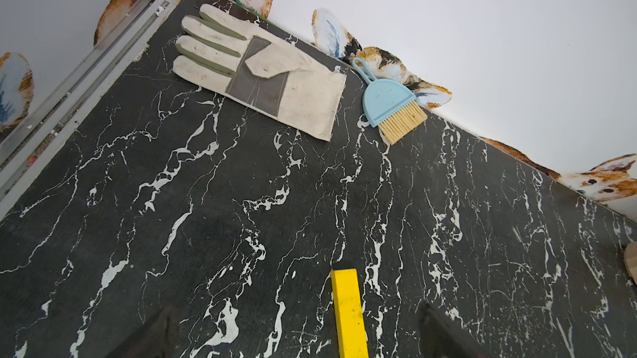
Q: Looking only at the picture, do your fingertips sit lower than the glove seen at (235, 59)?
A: Yes.
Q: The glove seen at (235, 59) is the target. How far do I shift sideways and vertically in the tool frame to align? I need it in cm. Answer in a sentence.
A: Aligning the claw with the glove seen at (235, 59) in gripper coordinates takes 9.5 centimeters left and 7.1 centimeters up.
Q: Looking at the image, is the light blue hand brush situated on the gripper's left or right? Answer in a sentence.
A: In this image, the light blue hand brush sits on the gripper's right.
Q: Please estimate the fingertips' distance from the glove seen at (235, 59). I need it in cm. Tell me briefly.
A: Straight-line range from the fingertips to the glove: 35.7 centimeters.
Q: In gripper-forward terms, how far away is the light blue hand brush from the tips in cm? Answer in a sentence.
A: Depth-wise, along the approach, the light blue hand brush lies in front of the fingers by 36.2 centimeters.
